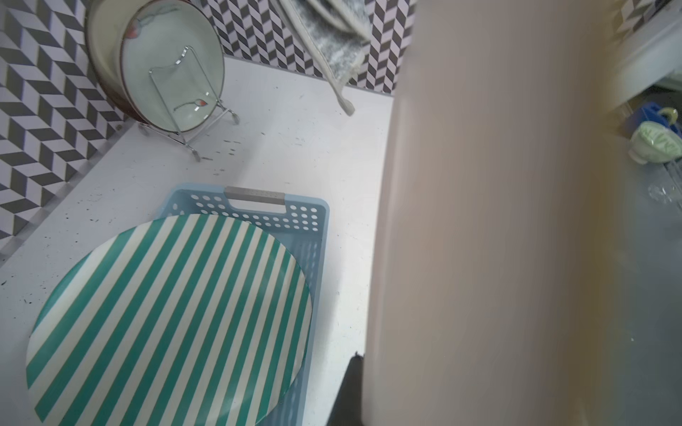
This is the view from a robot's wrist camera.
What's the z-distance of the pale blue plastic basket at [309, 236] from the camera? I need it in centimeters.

Roughly 38.5 centimeters.

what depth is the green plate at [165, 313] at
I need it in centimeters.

Roughly 27.1 centimeters.

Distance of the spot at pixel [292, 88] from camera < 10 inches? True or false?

False.

